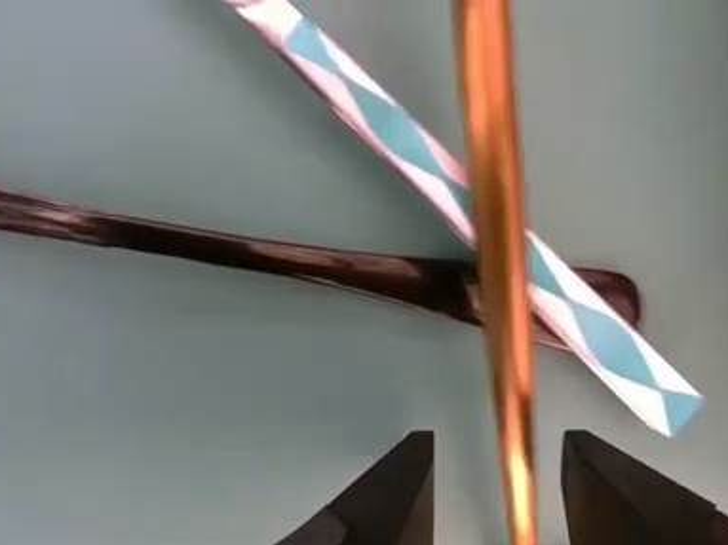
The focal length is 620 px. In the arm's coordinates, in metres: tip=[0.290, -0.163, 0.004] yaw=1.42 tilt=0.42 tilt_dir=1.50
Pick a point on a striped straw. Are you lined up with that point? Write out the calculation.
Striped straw: at (453, 181)
Going straight down, the gripper lands at: (450, 414)
Error right in the image ~ -0.003 m
Error up in the image ~ 0.047 m
Image right, in the arm's axes = (cos(yaw), sin(yaw)) = (cos(1.42), sin(1.42)) = (0.150, 0.989)
Image up, in the arm's axes = (-sin(yaw), cos(yaw)) = (-0.989, 0.150)
Move = error right * image right + error up * image up = -0.003 * (0.150, 0.989) + 0.047 * (-0.989, 0.150) = (-0.047, 0.004) m
New position = tip + move = (0.290, -0.163) + (-0.047, 0.004) = (0.243, -0.159) m
Length of the move = sqrt((-0.047)**2 + 0.004**2) = 0.047 m
Lined up (within 0.02 m)? 0.047 >= 0.02, so no
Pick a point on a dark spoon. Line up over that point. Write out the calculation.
Dark spoon: at (187, 240)
Going straight down, the gripper lands at: (450, 414)
Error right in the image ~ -0.045 m
Error up in the image ~ 0.039 m
Image right, in the arm's axes = (cos(yaw), sin(yaw)) = (cos(1.42), sin(1.42)) = (0.150, 0.989)
Image up, in the arm's axes = (-sin(yaw), cos(yaw)) = (-0.989, 0.150)
Move = error right * image right + error up * image up = -0.045 * (0.150, 0.989) + 0.039 * (-0.989, 0.150) = (-0.045, -0.039) m
New position = tip + move = (0.290, -0.163) + (-0.045, -0.039) = (0.245, -0.202) m
Length of the move = sqrt((-0.045)**2 + (-0.039)**2) = 0.060 m
Lined up already (within 0.02 m)? 0.060 >= 0.02, so no
